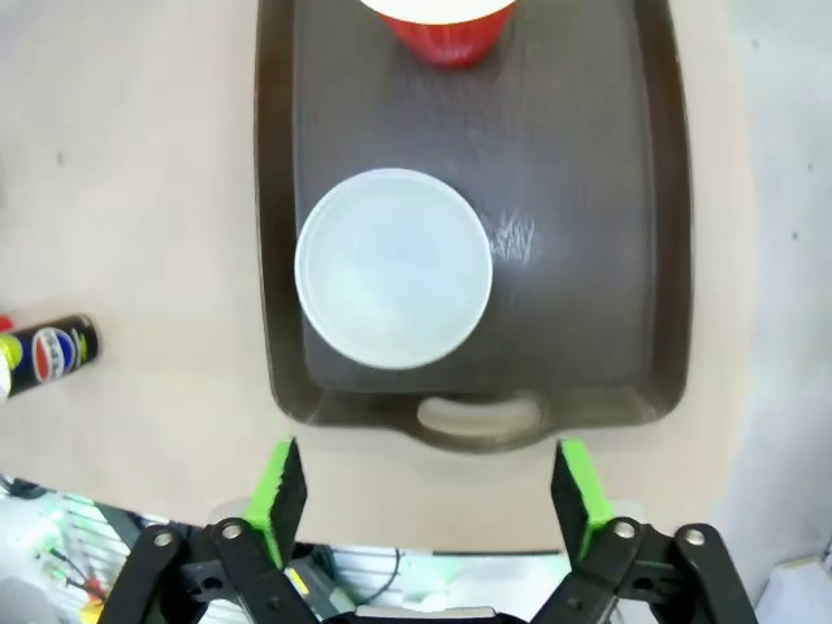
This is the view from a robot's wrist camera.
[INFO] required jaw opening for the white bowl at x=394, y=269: 0.113 m
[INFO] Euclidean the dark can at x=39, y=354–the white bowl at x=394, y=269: 0.286 m
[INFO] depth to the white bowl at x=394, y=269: 0.308 m
